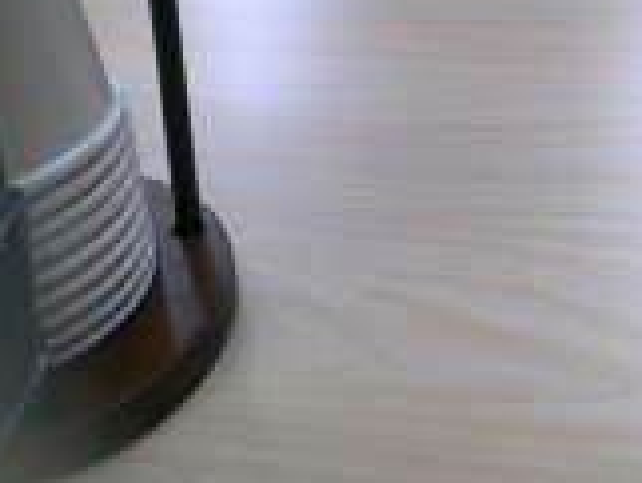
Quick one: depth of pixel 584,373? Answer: 18.7 centimeters
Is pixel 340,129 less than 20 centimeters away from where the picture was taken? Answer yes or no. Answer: no
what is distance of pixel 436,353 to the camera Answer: 19.5 centimeters
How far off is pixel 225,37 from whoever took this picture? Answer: 36.3 centimeters
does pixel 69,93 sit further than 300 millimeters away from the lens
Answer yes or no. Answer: no
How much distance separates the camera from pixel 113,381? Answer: 17.8 centimeters
